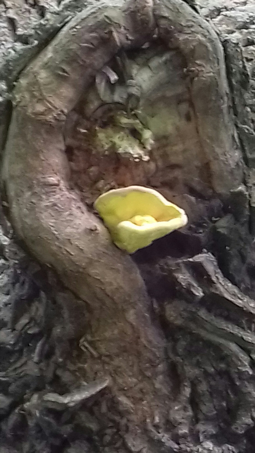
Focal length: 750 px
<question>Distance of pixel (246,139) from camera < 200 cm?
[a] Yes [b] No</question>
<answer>a</answer>
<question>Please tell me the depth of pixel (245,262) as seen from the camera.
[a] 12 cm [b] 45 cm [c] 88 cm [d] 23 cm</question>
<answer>c</answer>
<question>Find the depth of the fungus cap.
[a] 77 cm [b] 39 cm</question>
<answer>a</answer>
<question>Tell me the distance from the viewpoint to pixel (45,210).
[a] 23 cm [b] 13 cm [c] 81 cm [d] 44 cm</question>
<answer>c</answer>
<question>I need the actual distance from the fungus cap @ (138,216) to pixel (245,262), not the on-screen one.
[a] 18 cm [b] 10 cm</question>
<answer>a</answer>
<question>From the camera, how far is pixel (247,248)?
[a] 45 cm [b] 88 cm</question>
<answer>b</answer>
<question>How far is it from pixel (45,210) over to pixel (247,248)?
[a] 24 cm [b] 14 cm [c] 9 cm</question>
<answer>a</answer>
